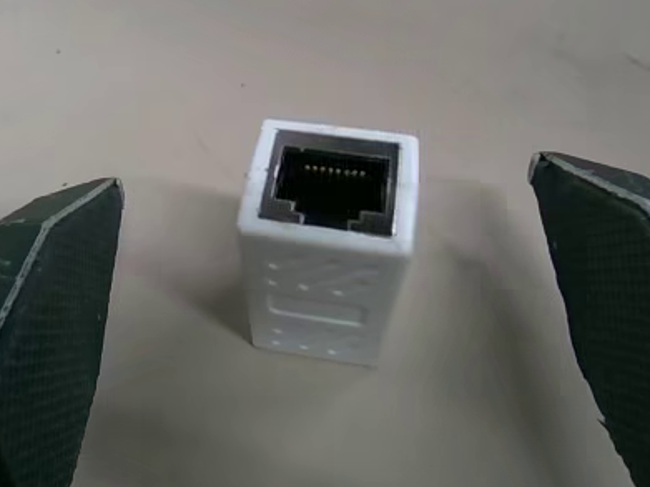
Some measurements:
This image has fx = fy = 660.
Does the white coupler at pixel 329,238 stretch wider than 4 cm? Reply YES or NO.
NO

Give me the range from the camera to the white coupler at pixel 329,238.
3.1 in

